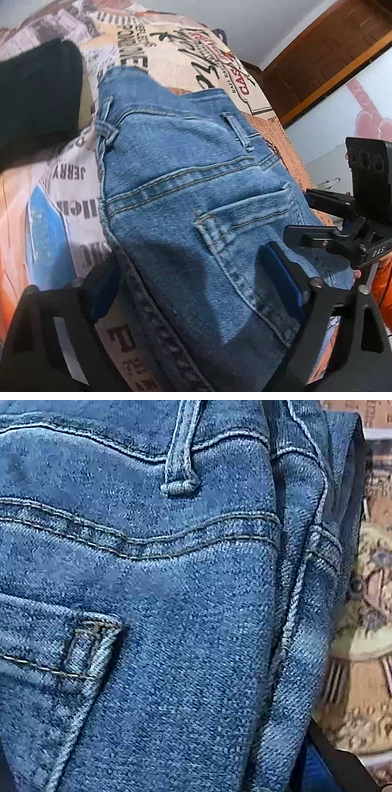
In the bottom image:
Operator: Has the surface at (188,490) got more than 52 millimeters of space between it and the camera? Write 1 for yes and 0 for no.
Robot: 1
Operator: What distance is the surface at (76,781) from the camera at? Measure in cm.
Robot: About 9.0 centimeters.
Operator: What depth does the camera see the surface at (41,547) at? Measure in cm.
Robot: About 11.4 centimeters.
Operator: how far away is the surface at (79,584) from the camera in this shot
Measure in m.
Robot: About 0.110 meters.
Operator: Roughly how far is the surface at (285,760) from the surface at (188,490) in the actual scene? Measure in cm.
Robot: About 7.7 centimeters.
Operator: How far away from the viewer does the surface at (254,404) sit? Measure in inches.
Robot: About 5.0 inches.
